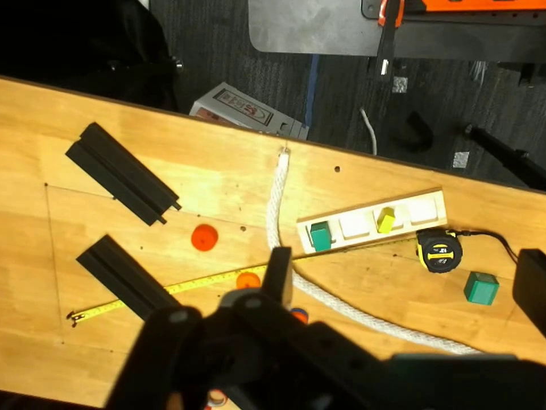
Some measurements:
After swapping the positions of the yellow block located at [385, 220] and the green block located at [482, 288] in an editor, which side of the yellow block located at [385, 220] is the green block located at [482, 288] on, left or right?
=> Left.
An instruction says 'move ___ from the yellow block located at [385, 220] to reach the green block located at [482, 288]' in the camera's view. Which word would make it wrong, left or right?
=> Left.
